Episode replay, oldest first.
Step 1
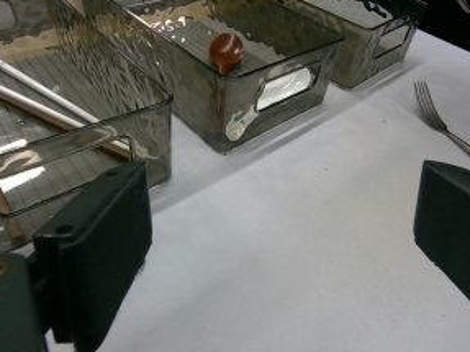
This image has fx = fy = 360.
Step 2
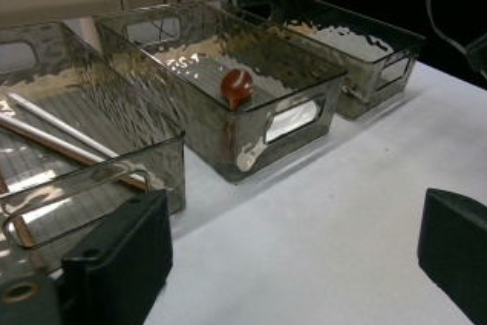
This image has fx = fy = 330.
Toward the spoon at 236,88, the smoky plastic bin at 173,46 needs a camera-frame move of 96 mm right, 80 mm down and 73 mm back.
